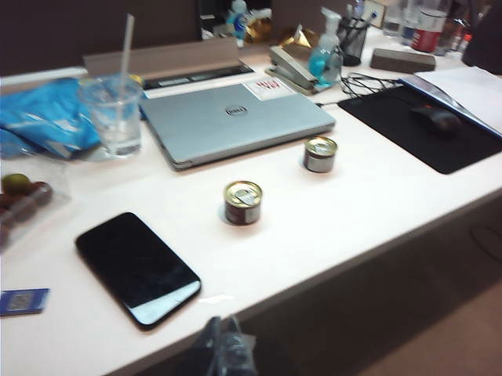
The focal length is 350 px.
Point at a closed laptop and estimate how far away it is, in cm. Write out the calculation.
Position in the image: (235, 121)
Endpoints: (153, 134), (313, 102)
Span in pixels = √((313 - 153)² + (134 - 102)²) = 163 px
Real span ≈ 32.7 cm
Depth = focal length · real span / span in pixels = 350 · 32.7 / 163 = 70.2 cm
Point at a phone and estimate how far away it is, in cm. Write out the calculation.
Position in the image: (137, 267)
Endpoints: (108, 290), (165, 243)
Span in pixels = √((165 - 108)² + (290 - 243)²) = 74 px
Real span ≈ 8.2 cm
Depth = focal length · real span / span in pixels = 350 · 8.2 / 74 = 38.8 cm
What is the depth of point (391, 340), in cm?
115.5
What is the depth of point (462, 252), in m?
1.46
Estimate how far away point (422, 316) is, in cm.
122.4
